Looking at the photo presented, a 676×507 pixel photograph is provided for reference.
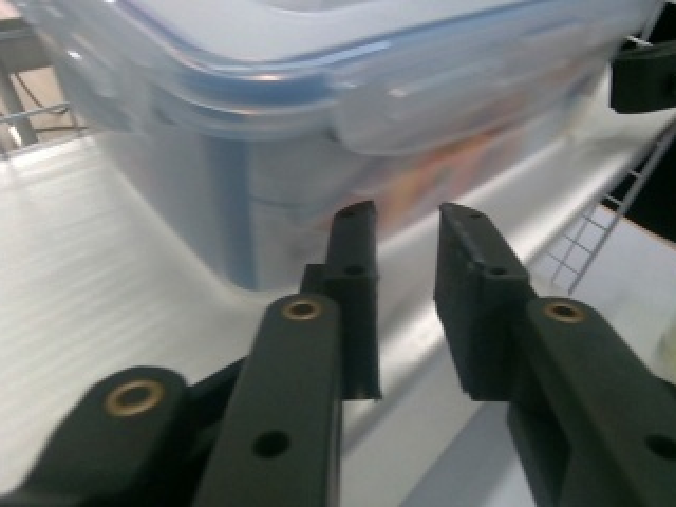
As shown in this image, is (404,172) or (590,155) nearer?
(404,172)

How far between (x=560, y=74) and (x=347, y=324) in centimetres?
11.7

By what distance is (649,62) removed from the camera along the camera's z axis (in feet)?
0.576

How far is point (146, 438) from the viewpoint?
0.050 metres

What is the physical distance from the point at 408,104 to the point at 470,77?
2.0cm

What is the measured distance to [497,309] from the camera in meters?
0.076

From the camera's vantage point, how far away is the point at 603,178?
0.180 metres

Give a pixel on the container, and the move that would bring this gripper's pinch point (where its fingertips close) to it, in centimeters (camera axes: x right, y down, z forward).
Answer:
(330, 117), offset (-2.0, -2.4, -3.5)

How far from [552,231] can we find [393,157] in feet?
0.277

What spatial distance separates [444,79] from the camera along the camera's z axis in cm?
9.2

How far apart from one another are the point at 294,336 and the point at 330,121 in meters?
0.036

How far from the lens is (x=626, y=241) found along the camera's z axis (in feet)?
1.535

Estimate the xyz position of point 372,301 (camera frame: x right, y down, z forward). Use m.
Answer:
(0.006, 0.008, 0.077)

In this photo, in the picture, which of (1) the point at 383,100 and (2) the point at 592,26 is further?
(2) the point at 592,26

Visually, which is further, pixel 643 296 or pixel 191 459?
pixel 643 296

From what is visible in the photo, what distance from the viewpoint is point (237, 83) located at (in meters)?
0.069

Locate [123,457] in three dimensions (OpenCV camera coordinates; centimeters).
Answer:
(-2.2, 2.1, 4.8)

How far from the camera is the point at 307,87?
2.81 inches
